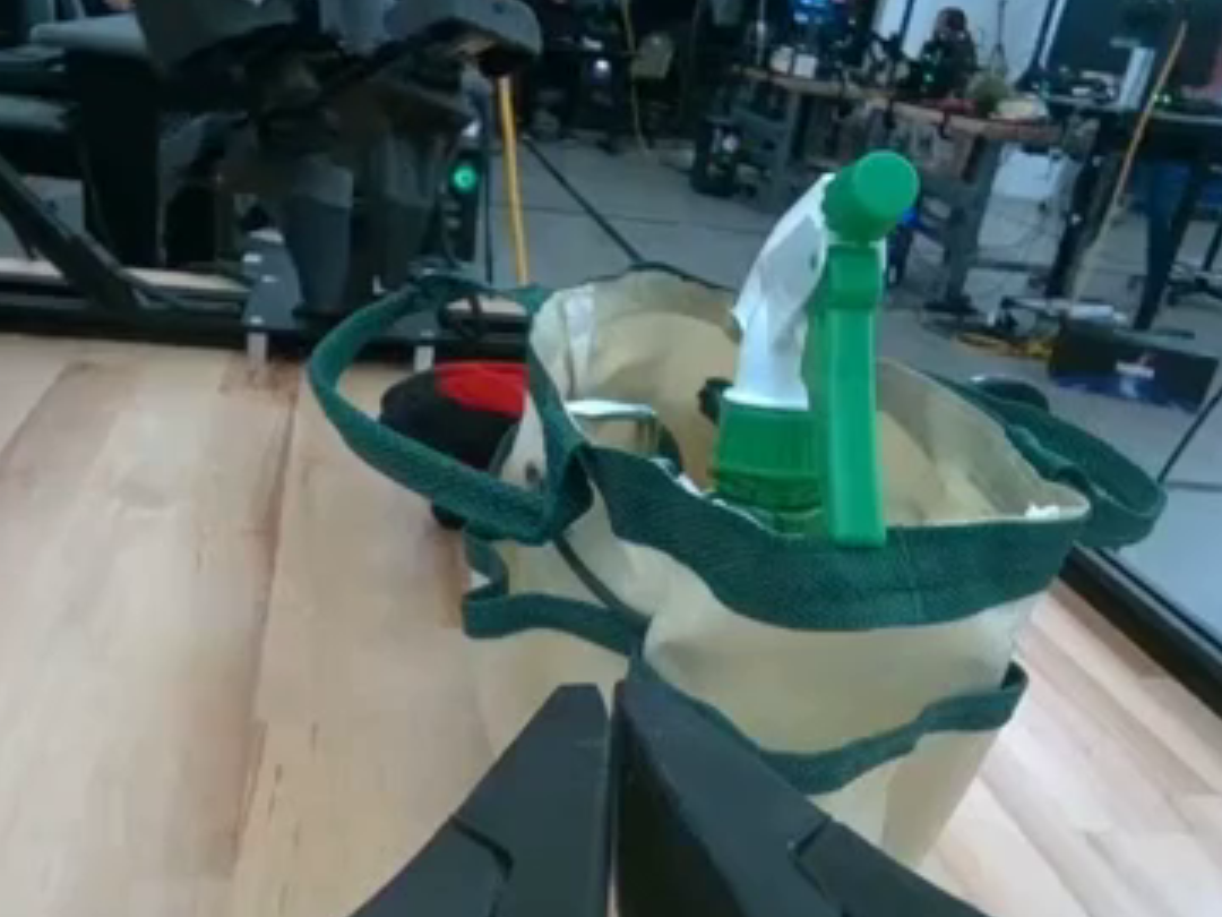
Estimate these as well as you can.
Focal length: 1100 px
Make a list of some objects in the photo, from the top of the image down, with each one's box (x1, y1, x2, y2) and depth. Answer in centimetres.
1. wooden desk: [743, 68, 1062, 316]; 501.4 cm
2. green spray bottle: [713, 153, 920, 547]; 23.9 cm
3. beige and green tote bag: [309, 268, 1161, 866]; 22.7 cm
4. cardboard box: [1049, 323, 1219, 411]; 405.9 cm
5. red and black object: [380, 363, 526, 530]; 48.5 cm

